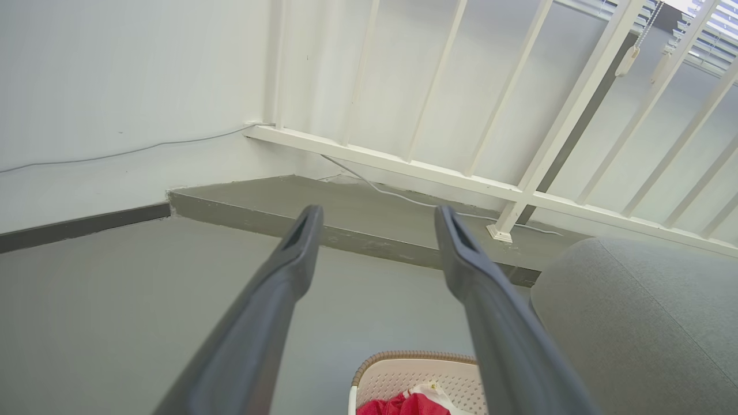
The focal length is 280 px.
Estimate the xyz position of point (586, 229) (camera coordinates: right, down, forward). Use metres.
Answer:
(0.890, 0.130, 1.113)

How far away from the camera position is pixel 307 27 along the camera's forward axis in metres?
0.72

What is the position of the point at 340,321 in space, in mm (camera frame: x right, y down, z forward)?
(-59, 271, 610)

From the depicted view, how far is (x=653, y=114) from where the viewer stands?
0.78m

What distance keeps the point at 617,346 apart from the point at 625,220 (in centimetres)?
64.2

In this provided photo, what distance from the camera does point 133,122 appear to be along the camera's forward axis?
57.9 cm

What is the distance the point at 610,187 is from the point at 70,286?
4.749ft

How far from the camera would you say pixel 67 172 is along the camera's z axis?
1.788 feet

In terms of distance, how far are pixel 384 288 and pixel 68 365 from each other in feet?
1.99

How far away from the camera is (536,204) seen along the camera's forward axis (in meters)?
0.87

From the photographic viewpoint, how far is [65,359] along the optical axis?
0.41 meters

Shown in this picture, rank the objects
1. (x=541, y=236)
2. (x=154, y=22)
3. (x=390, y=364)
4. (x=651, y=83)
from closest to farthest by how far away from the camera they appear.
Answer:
(x=390, y=364) → (x=154, y=22) → (x=651, y=83) → (x=541, y=236)

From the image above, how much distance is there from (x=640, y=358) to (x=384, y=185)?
80.6 centimetres

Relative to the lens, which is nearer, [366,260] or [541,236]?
[366,260]

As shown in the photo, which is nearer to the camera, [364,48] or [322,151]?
[364,48]

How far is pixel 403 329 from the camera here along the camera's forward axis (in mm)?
630

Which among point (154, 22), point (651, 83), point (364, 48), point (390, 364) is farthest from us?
point (651, 83)

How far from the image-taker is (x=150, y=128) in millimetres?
606

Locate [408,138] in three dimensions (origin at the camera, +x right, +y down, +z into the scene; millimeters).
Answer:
(137, -198, 937)

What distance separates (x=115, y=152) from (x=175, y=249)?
24.9 centimetres

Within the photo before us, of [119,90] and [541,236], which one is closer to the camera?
[119,90]

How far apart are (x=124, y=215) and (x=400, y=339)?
0.72 meters

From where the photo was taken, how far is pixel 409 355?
0.44 meters
